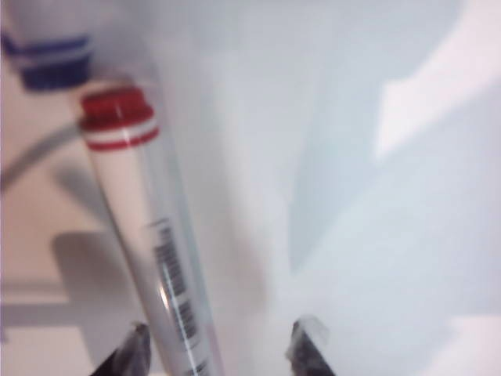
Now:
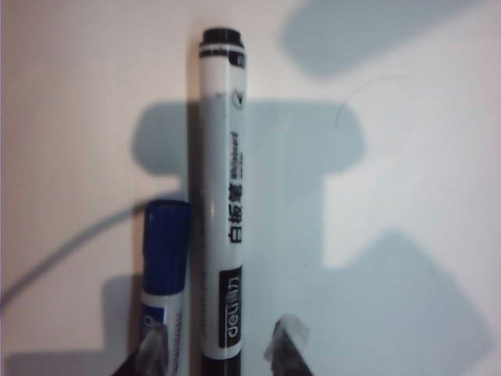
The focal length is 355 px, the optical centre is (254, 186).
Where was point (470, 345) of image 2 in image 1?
out of view
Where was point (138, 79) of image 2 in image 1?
out of view
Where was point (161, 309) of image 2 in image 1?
moved
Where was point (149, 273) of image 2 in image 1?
moved
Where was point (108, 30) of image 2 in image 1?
out of view
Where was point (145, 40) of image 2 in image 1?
out of view
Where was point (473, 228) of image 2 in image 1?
out of view
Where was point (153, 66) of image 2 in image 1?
out of view
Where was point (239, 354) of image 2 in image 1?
out of view
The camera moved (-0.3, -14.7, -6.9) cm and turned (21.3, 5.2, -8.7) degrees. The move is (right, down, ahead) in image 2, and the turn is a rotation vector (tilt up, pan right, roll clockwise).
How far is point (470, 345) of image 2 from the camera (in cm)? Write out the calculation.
Match in image 1: out of view, so can't triangulate
Estimated depth: about 14.9 cm
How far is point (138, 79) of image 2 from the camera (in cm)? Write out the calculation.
Match in image 1: out of view, so can't triangulate
Estimated depth: about 12.5 cm
